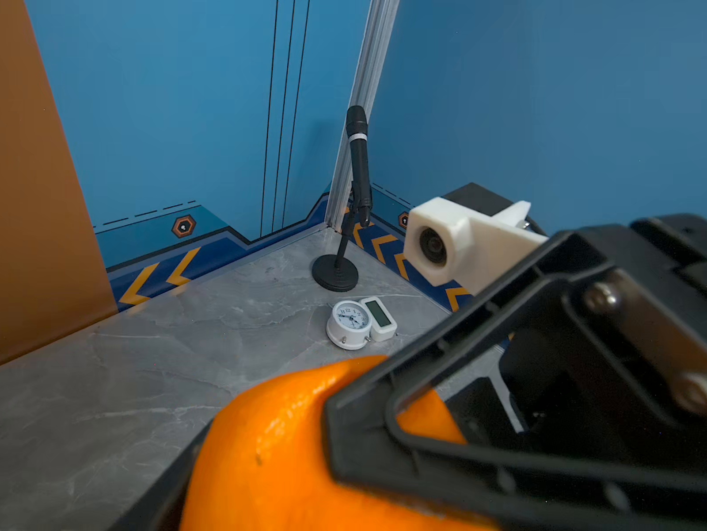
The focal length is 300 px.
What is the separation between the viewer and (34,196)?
1.144ft

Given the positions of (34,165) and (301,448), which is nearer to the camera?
(301,448)

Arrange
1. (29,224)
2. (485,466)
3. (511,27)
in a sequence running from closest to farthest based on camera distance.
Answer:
(485,466), (29,224), (511,27)

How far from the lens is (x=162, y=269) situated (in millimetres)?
552

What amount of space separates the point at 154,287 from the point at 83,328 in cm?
12.1

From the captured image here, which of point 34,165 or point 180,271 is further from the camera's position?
point 180,271

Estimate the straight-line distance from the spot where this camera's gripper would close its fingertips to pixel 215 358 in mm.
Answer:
464

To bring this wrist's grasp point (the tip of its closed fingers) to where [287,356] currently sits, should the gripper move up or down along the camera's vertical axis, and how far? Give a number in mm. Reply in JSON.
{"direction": "down", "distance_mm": 103}

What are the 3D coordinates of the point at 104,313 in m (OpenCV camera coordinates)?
(-0.443, 0.079, 0.502)

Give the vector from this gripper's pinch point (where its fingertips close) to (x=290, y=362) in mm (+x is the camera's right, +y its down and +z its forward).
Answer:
(-108, 111, 427)

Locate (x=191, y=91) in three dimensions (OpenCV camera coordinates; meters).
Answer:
(-0.250, -0.249, 0.438)

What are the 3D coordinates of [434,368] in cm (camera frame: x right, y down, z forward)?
(1.8, 2.2, 6.9)

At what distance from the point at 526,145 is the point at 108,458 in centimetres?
81.5

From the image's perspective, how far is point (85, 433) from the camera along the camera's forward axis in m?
0.366

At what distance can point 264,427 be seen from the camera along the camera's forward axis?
61 mm

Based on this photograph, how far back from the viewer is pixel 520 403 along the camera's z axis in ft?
0.387

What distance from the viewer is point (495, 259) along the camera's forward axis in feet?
0.434

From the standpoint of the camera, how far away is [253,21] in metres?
0.459

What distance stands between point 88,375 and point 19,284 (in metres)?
0.149

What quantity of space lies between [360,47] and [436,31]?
0.554 feet

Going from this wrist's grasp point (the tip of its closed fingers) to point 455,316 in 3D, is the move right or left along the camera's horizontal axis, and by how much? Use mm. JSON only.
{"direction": "right", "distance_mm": 31}

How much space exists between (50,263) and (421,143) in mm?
722

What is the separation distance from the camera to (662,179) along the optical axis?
1.667ft

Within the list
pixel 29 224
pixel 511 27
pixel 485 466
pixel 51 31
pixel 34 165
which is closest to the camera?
pixel 485 466

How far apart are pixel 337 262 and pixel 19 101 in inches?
21.35

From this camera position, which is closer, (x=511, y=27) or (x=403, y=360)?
(x=403, y=360)

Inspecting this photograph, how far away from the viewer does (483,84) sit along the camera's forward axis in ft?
1.963
